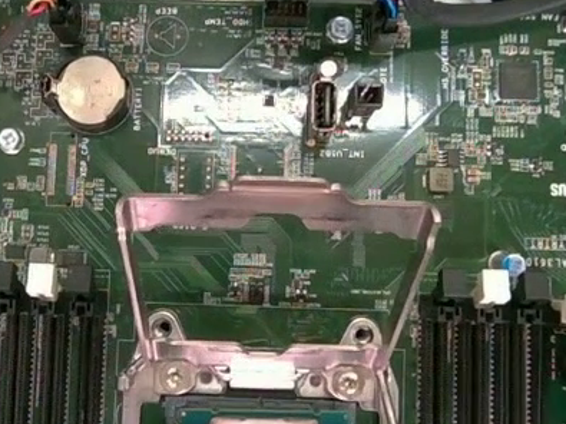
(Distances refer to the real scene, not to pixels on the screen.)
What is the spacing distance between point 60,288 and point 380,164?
96 millimetres

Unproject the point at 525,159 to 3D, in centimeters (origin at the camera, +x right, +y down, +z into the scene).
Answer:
(6.9, -1.5, 17.0)

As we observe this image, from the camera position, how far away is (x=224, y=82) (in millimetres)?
166

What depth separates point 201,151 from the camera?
6.43 inches

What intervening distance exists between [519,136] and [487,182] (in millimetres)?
16

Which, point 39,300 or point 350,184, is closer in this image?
point 39,300

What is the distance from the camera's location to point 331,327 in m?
0.159

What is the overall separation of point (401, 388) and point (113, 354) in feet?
0.263

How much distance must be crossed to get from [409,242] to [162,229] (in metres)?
0.071

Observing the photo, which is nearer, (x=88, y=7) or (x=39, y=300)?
(x=39, y=300)

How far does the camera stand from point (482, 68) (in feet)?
0.566

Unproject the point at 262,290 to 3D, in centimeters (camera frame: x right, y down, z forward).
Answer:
(-0.6, 2.2, 15.9)

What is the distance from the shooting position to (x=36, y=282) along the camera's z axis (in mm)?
138

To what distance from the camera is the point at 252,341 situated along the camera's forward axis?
157mm

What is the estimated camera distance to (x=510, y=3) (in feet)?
0.549

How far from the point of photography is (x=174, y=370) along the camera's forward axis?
5.85 inches

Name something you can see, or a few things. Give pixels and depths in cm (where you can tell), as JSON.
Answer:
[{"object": "cpu cover", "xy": [278, 209]}, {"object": "coin battery", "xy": [92, 90], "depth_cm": 15.7}]
